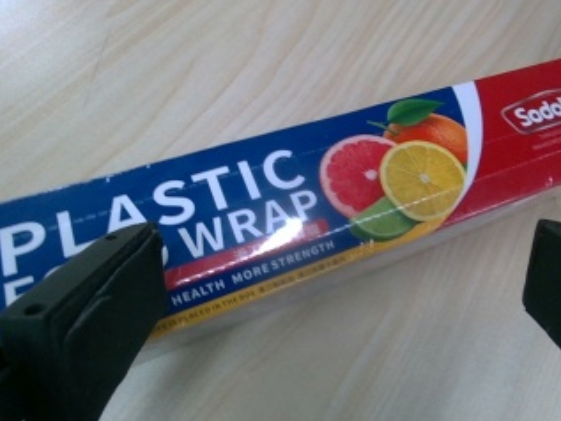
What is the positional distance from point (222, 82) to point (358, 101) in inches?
2.73

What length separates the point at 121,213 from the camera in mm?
112

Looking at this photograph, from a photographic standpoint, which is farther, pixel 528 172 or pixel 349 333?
pixel 349 333

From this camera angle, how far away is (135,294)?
78 millimetres

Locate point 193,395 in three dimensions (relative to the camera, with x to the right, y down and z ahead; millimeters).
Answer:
(-33, 70, 147)

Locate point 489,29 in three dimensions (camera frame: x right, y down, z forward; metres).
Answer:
(0.127, -0.111, 0.224)

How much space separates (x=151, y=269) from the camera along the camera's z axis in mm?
84

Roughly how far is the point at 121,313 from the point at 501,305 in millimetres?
168

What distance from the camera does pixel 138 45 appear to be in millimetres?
190

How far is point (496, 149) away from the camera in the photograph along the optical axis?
134 mm

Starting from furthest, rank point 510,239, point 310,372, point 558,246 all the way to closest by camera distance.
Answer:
point 510,239, point 310,372, point 558,246

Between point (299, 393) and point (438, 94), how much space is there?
128 mm

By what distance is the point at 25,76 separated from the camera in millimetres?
178

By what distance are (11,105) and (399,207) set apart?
16.8 centimetres

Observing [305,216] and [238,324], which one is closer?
[305,216]

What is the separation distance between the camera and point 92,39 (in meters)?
0.188

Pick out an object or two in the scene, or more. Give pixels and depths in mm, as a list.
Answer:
- plastic wrap box (303, 211): 117 mm

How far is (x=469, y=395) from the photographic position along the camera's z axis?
15.9cm
